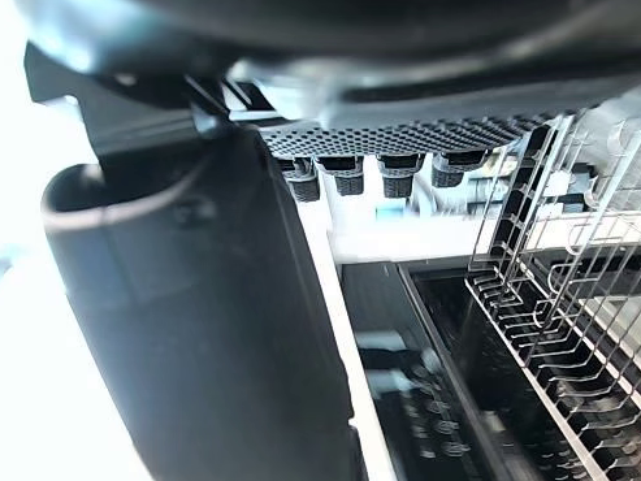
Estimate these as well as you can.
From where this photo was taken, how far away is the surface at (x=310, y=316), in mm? approx. 67 millimetres
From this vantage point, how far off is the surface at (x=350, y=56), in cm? approx. 5 centimetres
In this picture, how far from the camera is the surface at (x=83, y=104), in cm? approx. 5 centimetres
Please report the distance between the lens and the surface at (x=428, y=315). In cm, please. approx. 54 centimetres
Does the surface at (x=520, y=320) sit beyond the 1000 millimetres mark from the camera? nope
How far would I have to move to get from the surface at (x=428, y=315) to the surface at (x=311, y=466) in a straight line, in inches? approx. 20 inches
